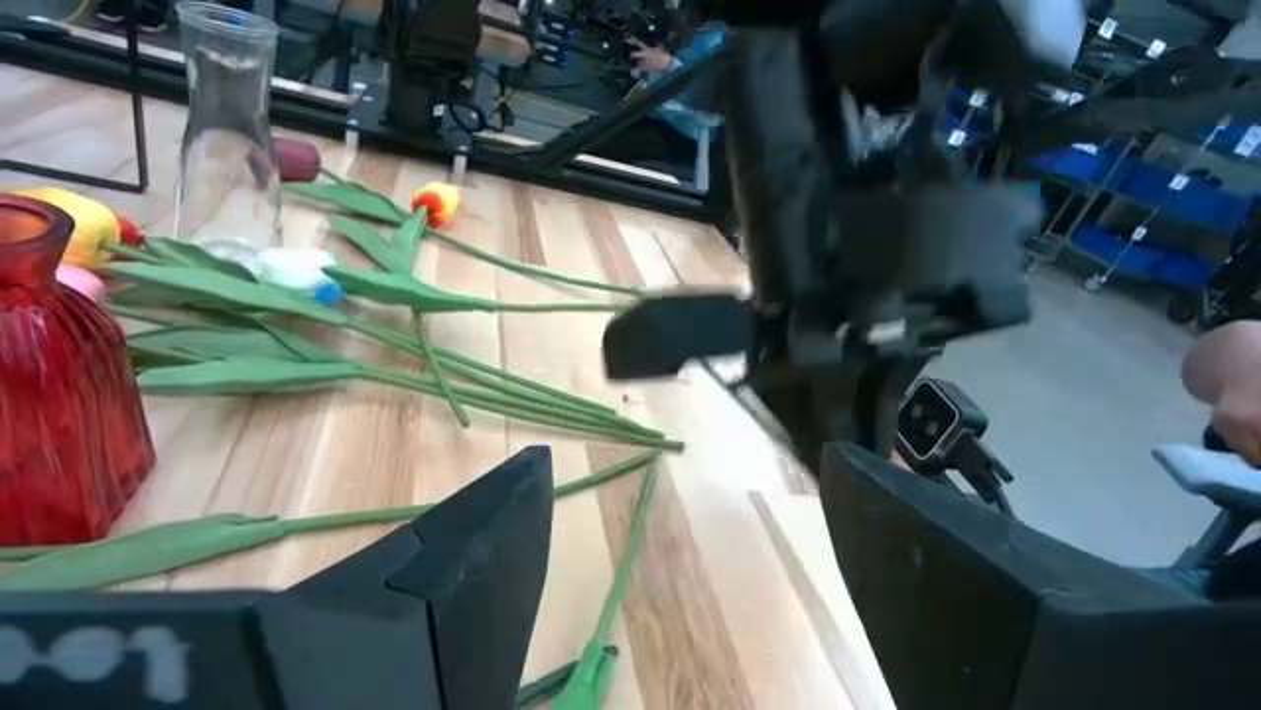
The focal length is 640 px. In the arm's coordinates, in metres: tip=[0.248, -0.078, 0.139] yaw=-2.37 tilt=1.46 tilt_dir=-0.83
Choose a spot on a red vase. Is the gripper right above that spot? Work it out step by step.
Red vase: pixel (60, 403)
Spot straight below the gripper: below the picture
Offset right in the picture ≈ -0.170 m
Offset up in the picture ≈ 0.079 m
Picture right, in the arm's axes = (cos(yaw), sin(yaw)) = (cos(-2.37), sin(-2.37)) = (-0.717, -0.697)
Picture up, in the arm's axes = (-sin(yaw), cos(yaw)) = (0.697, -0.717)
Move = offset right · picture right + offset up · picture up = -0.170 · (-0.717, -0.697) + 0.079 · (0.697, -0.717) = (0.177, 0.062) m
Goal = tip + move = (0.248, -0.078) + (0.177, 0.062) = (0.425, -0.016) m
Length of the move = √(0.177² + 0.062²) = 0.188 m
Lined up (within 0.02 m)? 0.188 ≥ 0.02, so no
